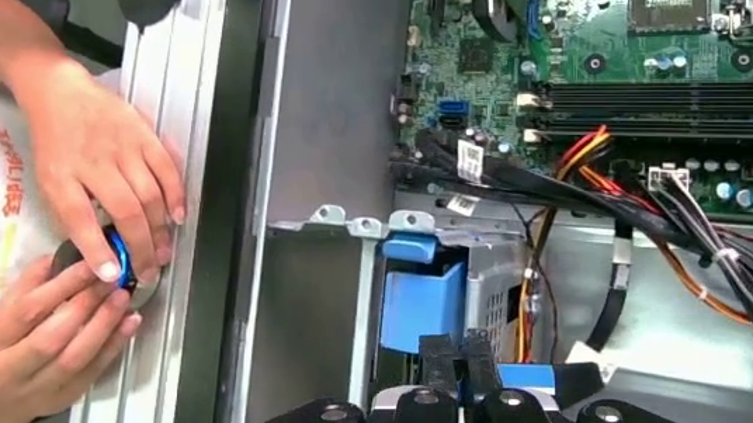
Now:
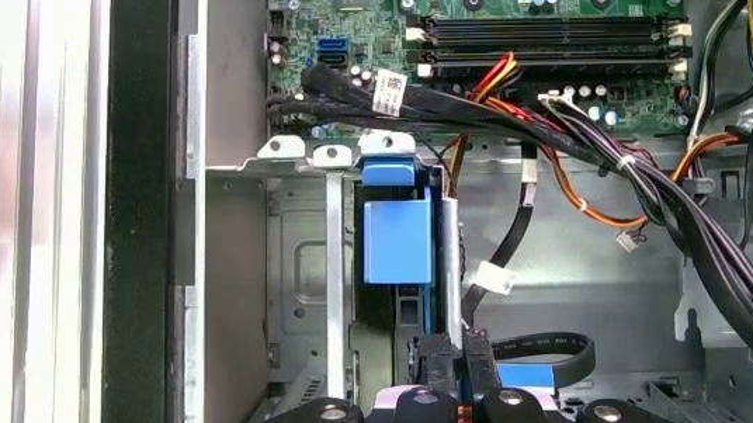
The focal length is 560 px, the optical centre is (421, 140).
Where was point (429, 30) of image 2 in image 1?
[541, 95]
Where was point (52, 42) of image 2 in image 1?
hidden
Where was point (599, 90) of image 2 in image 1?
[729, 165]
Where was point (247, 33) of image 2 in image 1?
[376, 96]
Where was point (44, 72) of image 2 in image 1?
hidden
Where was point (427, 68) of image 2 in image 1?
[533, 134]
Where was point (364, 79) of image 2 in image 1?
[477, 140]
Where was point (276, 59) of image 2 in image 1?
[402, 119]
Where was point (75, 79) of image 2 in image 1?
hidden
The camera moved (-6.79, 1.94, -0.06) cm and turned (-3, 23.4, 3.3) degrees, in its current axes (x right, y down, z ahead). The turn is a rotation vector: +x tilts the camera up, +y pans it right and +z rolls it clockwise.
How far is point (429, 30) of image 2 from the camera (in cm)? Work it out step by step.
In image 1: (541, 95)
Lens distortion: small
Without the rotation = (541, 95) rotated by (3, -23.4, -3.3) degrees = (305, 65)
Shift in x = 305 - 429 = -124 px
Pixels from centre = 305 - 421 = -116 px
Depth = (focal length * move right - pixels from centre * move ahead) / shift = (560 * (-6.79) - (-116) * (-0.06)) / (-124) = (-3802.4 - 6.96) / (-124) = -3809.36 / (-124) = 30.7 cm
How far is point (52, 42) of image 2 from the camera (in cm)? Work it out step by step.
In image 1: hidden, so can't triangulate
Depth: about 34.1 cm
